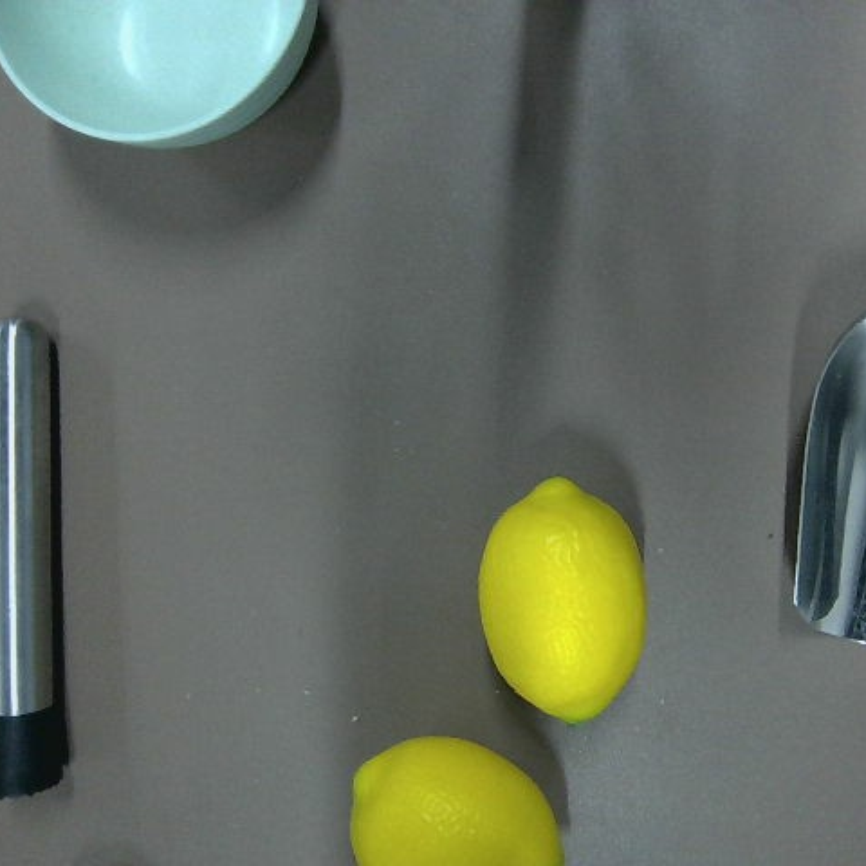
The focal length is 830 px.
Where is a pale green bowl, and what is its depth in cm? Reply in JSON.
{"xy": [152, 73], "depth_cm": 36.8}
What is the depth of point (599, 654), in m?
0.30
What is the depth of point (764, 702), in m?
0.35
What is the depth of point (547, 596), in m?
0.30
